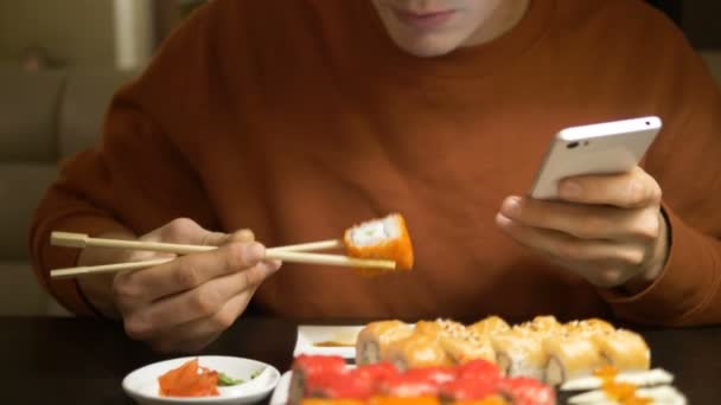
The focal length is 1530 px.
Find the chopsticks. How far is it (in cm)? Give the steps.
Position in the image: (192, 249)
Opposite edges: (52, 244), (394, 263)
Size in pixels = √((394 - 52)² + (263 - 244)²) = 343 px
True size ≈ 20.5 cm
Depth = focal length × true size / size in pixels = 1530 × 20.5 / 343 = 91.4 cm
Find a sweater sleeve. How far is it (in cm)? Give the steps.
Position in the image: (134, 161)
Opposite edges: (49, 289), (205, 10)
Size in pixels = √((205 - 49)² + (289 - 10)²) = 320 px
True size ≈ 24.1 cm
Depth = focal length × true size / size in pixels = 1530 × 24.1 / 320 = 115.2 cm
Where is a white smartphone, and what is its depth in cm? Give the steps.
Position in the image: (594, 152)
Opposite edges: (534, 181), (661, 123)
Size in pixels = √((661 - 534)² + (181 - 123)²) = 140 px
True size ≈ 7.9 cm
Depth = focal length × true size / size in pixels = 1530 × 7.9 / 140 = 86.3 cm
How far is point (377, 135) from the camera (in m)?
1.13
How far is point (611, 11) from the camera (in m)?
1.16
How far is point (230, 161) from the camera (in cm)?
114.3
